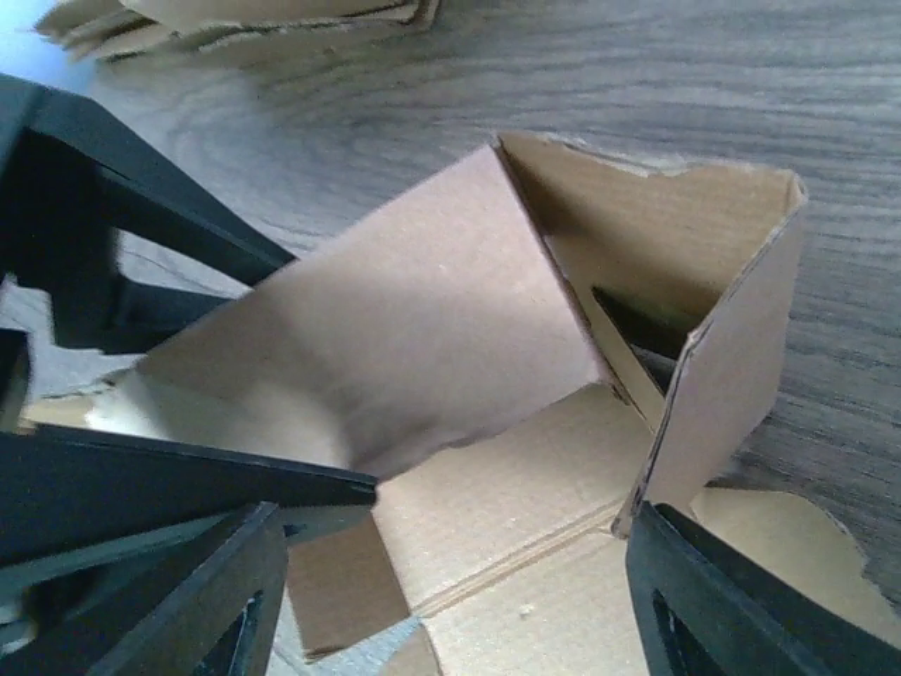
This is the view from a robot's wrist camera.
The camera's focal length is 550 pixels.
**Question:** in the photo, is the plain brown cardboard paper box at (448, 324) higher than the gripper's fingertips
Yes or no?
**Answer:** yes

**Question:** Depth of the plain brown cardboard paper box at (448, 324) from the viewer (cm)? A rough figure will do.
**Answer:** ~11 cm

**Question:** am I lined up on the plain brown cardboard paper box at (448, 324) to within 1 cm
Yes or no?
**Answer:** no

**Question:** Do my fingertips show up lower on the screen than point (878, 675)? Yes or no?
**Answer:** no

